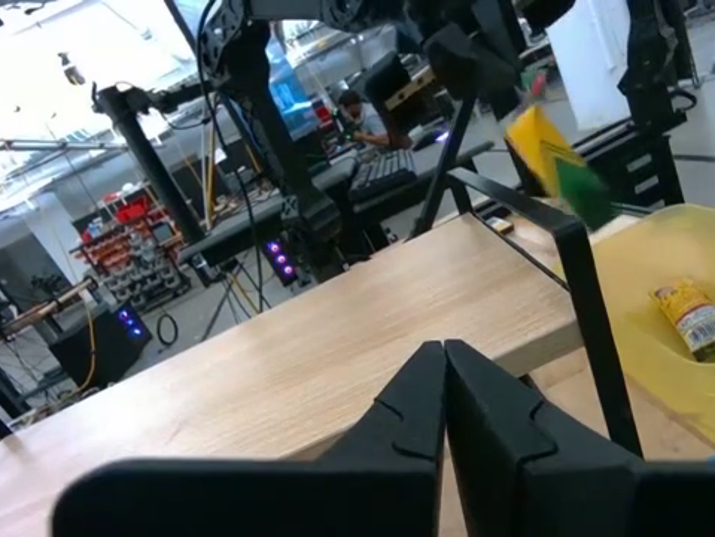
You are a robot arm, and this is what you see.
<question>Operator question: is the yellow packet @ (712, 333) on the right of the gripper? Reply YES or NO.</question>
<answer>YES</answer>
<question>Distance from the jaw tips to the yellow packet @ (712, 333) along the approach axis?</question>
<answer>Close to 20.2 cm.</answer>
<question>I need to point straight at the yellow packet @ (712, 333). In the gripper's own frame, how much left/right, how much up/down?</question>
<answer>It's 20.6 cm right and 9.7 cm down.</answer>
